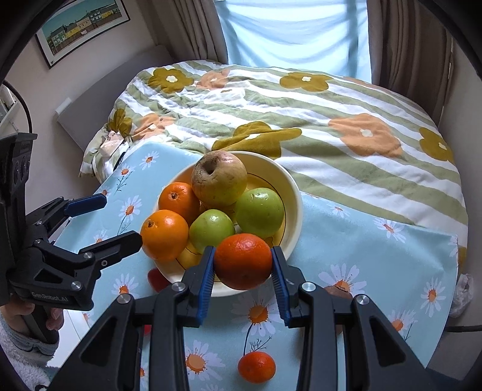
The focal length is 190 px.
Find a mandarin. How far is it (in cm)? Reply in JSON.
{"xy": [242, 261], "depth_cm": 9.8}
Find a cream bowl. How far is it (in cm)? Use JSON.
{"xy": [297, 192], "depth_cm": 20.7}
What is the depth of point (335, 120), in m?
0.578
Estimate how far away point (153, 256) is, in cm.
18.0
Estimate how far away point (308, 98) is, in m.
0.669
